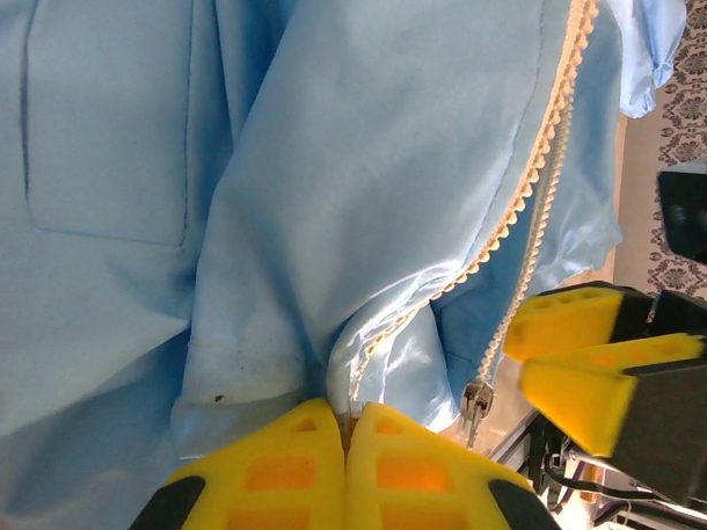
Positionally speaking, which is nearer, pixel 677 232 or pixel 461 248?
pixel 461 248

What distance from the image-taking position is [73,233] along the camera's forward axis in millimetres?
93

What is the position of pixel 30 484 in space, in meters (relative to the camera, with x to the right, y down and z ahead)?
(-0.068, 0.046, 0.094)

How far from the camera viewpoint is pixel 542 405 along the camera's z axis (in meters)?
0.18

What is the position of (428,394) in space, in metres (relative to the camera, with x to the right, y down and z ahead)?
(0.028, 0.049, 0.174)

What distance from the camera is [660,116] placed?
65.5cm

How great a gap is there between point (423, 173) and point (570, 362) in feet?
0.39

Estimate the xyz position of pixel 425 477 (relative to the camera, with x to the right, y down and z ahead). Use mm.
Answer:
(11, 33, 70)

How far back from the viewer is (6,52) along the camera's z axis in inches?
3.24

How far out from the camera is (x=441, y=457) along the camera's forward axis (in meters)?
0.07

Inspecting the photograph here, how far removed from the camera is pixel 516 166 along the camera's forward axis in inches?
3.73

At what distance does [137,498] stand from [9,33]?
106 mm

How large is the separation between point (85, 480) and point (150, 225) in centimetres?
6.0

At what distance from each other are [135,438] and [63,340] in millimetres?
32

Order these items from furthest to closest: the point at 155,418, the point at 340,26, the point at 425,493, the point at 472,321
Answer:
1. the point at 472,321
2. the point at 155,418
3. the point at 340,26
4. the point at 425,493

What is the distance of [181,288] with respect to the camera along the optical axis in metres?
0.11

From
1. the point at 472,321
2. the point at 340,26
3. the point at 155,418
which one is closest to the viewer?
the point at 340,26

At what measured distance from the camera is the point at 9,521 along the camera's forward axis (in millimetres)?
91

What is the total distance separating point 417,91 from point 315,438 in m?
0.07

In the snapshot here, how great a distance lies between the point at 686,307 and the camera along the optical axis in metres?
0.20

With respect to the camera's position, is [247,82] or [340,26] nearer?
[340,26]

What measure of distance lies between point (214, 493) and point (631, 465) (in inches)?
6.50

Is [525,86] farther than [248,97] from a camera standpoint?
No
